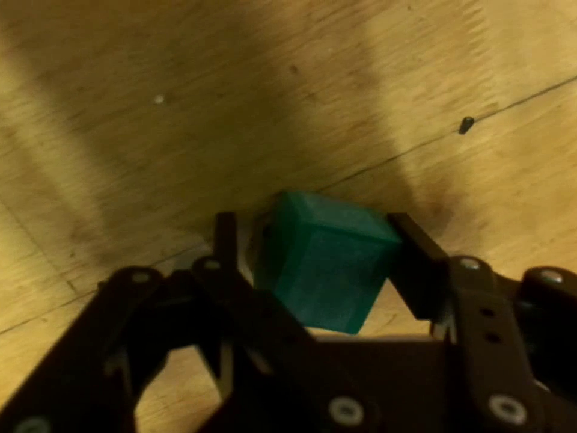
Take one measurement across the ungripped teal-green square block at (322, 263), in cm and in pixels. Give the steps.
True span ≈ 4.6 cm
Edge pixels: (256, 244), (385, 281)
Span in the image = sqrt((385 - 256)^2 + (281 - 244)^2) = 134 px
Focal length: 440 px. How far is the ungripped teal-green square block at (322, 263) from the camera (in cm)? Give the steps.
Distance from the camera = focal length * true span / span in the image = 440 * 4.6 / 134 = 15.1 cm
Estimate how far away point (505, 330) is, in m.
0.09
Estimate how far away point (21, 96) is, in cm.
13.3
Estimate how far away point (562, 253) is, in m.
0.18
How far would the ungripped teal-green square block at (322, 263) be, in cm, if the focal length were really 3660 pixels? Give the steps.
Distance from the camera = focal length * true span / span in the image = 3660 * 4.6 / 134 = 125.6 cm
